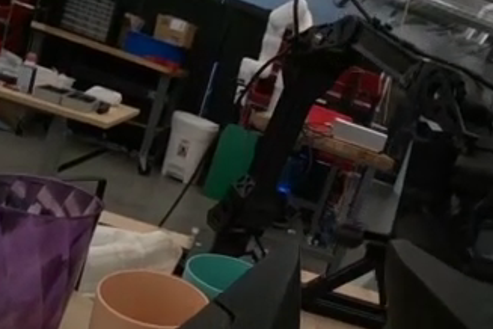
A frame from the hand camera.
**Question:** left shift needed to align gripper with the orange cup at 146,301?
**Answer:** Yes.

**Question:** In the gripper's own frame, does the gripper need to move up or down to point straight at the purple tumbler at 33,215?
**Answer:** Down.

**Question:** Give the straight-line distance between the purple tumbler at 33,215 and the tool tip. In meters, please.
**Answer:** ~0.297 meters.

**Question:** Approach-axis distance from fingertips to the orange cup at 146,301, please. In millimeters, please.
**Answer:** ~210 millimeters.

